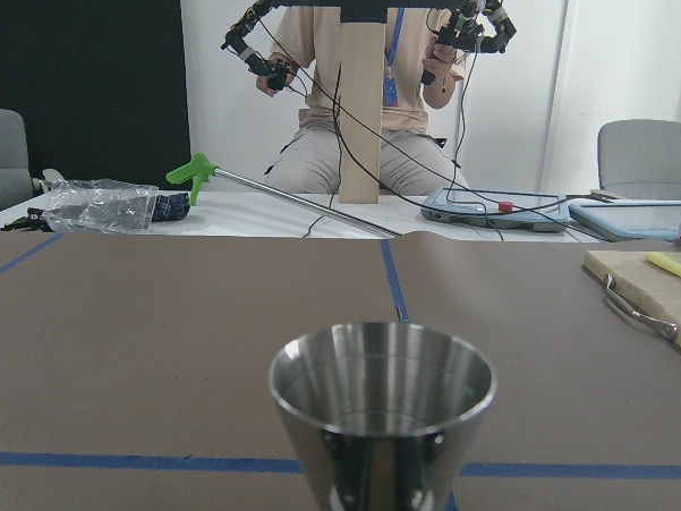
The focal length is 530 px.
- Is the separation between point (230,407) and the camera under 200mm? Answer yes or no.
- No.
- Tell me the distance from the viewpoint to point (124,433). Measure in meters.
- About 0.303m.
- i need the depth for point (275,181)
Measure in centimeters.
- About 141.9cm.
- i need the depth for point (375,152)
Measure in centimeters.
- About 121.9cm.
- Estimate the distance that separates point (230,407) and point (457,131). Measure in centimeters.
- About 238.5cm.
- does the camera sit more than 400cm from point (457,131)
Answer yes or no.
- No.
